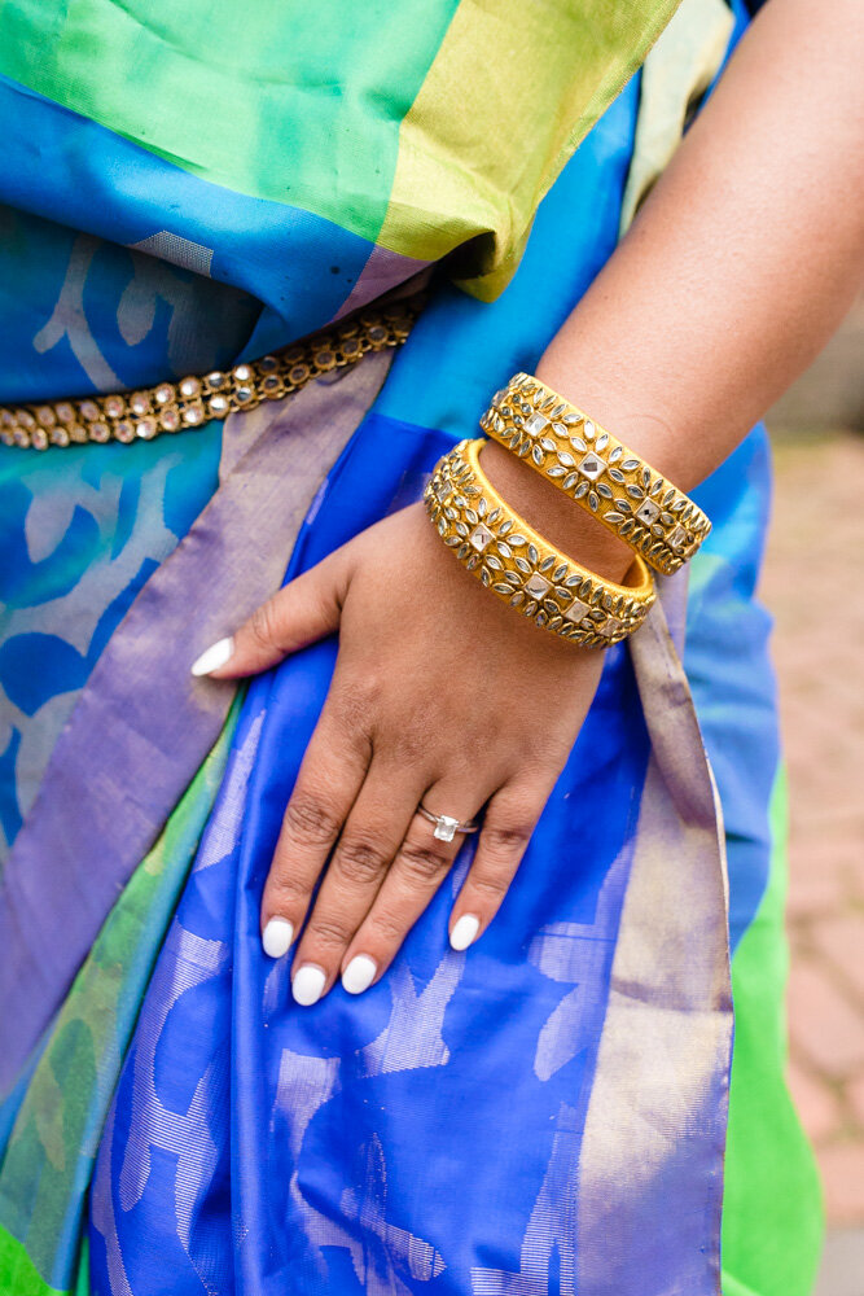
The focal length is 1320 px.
| depth reading for the spot at pixel x=77, y=1071 (cm) | 40.1 |
| camera-to-spot at pixel x=775, y=70 distance (cm) | 37.3 |
| distance the gold jewelry @ x=527, y=559 to the kundan bangle @ x=597, y=472 (cm) | 3.0 |
| the gold jewelry @ x=527, y=559 z distance from camera (cm) | 35.5 |
| the kundan bangle @ x=597, y=472 observed depth (cm) | 35.5 |
| the spot at pixel x=558, y=787 depth estimate (cm) | 39.9 |
| the spot at pixel x=653, y=267 camera distance (cm) | 37.5 |
